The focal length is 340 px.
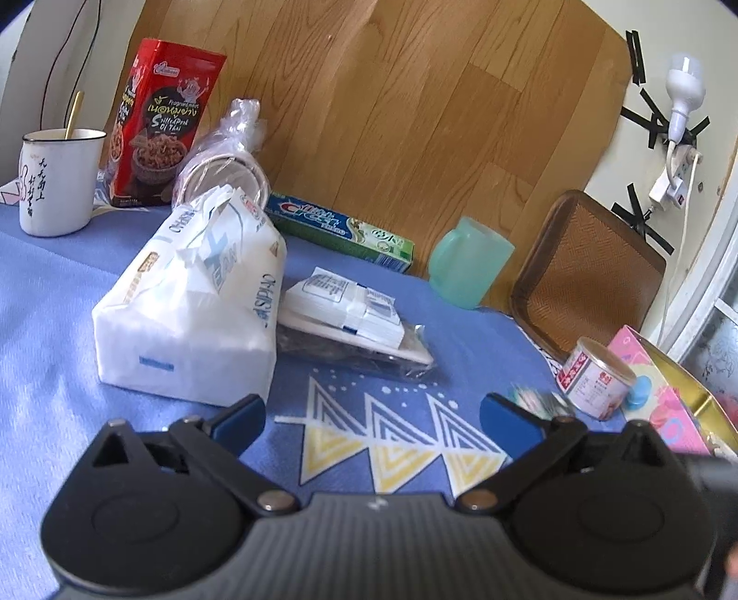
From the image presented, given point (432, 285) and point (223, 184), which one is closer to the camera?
point (223, 184)

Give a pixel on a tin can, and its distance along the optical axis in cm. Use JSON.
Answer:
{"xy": [600, 379], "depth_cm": 28.7}

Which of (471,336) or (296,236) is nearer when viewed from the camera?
(471,336)

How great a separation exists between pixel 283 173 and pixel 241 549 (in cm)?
47.4

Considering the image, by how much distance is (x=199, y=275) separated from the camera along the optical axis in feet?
0.404

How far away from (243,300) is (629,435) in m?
0.163

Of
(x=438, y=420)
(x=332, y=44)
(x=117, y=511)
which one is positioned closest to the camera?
(x=117, y=511)

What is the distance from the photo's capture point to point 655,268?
516mm

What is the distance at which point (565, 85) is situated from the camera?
37.2 centimetres

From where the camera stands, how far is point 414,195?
1.540 feet

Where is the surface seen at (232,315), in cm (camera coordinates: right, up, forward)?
(-6.0, 0.1, 13.4)

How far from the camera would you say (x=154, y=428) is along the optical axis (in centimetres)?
12.3

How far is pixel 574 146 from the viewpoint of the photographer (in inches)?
16.79

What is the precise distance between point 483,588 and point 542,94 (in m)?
0.555

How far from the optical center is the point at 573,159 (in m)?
0.438

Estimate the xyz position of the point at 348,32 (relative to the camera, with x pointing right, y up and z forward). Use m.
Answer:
(-0.038, 0.379, 0.339)

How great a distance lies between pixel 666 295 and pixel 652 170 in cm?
30.8

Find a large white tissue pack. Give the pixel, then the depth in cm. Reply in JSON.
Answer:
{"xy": [194, 296], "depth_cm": 12.2}

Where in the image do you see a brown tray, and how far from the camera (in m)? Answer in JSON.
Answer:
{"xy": [591, 282], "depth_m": 0.514}

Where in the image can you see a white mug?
(56, 180)

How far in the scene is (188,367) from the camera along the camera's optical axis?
13.2 centimetres
